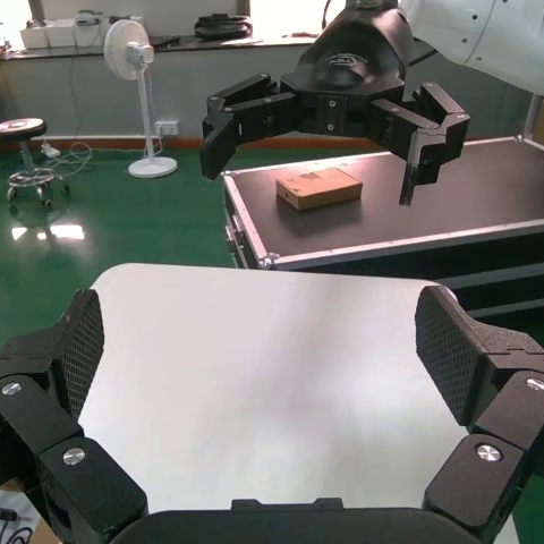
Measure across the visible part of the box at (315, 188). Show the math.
Actual size ≈ 25.8 cm
Edge pixels: (281, 197), (355, 179)
Apparent size = √((355 − 281)² + (197 − 179)²) = 76 px
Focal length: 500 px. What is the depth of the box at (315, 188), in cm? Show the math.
Depth = focal length × actual size ÷ apparent size = 500 × 25.8 ÷ 76 = 169.7 cm
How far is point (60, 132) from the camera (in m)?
3.724
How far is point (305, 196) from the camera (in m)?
1.585
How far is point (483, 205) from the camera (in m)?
1.578
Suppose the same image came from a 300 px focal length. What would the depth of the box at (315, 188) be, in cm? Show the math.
Depth = focal length × actual size ÷ apparent size = 300 × 25.8 ÷ 76 = 101.8 cm
